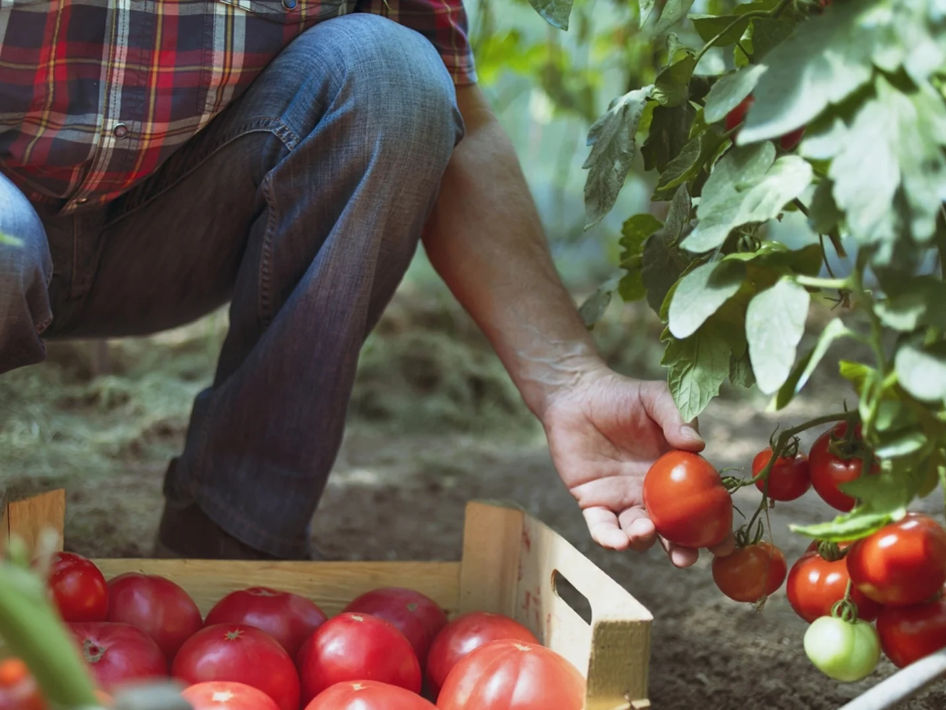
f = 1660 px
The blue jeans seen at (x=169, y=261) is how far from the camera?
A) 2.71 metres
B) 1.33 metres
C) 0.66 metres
B
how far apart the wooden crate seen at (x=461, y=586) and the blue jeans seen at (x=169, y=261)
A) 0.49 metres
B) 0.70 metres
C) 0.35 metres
C
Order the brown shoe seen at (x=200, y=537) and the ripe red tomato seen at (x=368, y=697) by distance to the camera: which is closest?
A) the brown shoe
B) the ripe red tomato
B
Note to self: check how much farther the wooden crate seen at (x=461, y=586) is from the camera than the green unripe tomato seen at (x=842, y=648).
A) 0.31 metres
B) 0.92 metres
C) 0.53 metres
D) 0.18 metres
A
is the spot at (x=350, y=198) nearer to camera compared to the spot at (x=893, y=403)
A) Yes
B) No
B
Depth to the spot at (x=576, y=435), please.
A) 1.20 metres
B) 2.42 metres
A
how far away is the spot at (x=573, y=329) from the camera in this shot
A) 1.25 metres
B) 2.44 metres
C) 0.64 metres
A
